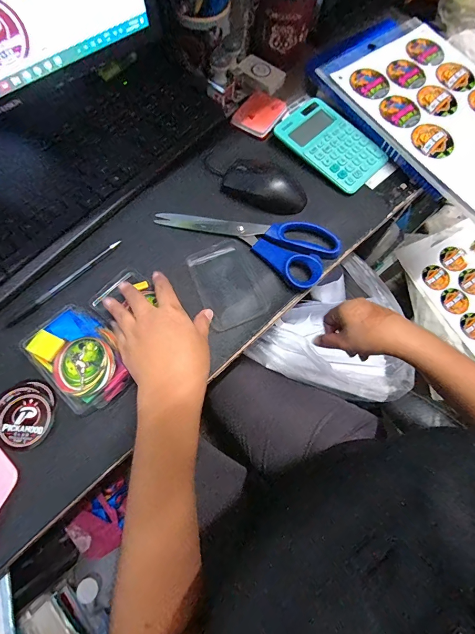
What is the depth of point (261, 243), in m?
0.416
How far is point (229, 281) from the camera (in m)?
0.402
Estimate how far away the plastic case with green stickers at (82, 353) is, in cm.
35.5
